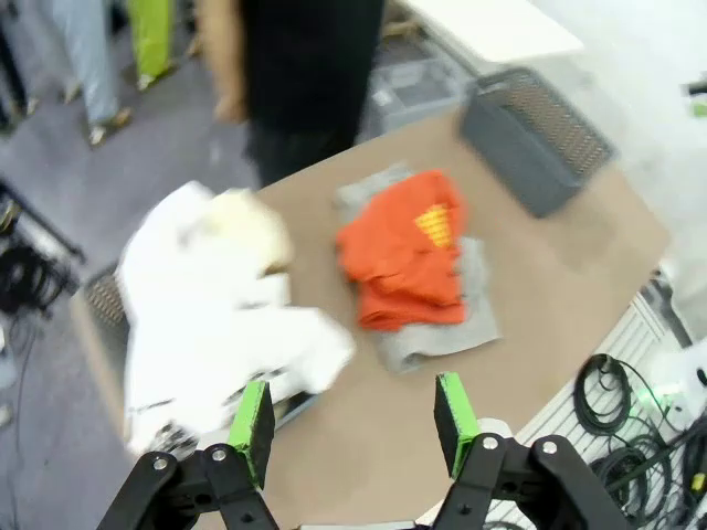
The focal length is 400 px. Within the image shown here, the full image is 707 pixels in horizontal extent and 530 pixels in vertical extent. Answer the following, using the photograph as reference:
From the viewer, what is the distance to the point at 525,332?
0.629 m

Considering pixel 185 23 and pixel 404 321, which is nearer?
pixel 404 321

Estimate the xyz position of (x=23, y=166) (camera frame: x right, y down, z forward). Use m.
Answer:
(-1.904, -0.580, 1.702)

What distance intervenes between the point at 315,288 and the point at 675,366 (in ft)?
2.733

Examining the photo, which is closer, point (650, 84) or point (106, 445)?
point (106, 445)

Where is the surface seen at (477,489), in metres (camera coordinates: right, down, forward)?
(0.028, 0.050, 0.076)

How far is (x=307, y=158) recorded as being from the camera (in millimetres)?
983

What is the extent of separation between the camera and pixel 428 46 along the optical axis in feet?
7.969

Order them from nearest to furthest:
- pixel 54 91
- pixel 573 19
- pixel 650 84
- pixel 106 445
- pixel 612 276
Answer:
pixel 612 276 → pixel 106 445 → pixel 650 84 → pixel 573 19 → pixel 54 91

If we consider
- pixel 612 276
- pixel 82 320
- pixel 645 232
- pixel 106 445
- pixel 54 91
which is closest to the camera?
pixel 82 320

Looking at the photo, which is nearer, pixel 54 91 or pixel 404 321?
pixel 404 321

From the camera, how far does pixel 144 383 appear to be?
0.422 m

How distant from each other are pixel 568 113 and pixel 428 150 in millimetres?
343

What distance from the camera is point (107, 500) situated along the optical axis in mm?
1099

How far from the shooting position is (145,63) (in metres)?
1.919

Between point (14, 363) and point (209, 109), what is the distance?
1.606m

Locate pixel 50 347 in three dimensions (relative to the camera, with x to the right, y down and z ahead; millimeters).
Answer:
(-1270, 343, 1319)

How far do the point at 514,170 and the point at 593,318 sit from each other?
32.6 cm

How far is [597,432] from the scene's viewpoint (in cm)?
68.9

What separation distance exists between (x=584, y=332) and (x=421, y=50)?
2365 mm

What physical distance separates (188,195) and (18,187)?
206.0 cm

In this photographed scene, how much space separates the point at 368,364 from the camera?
583 mm

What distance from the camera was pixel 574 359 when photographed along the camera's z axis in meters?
0.616
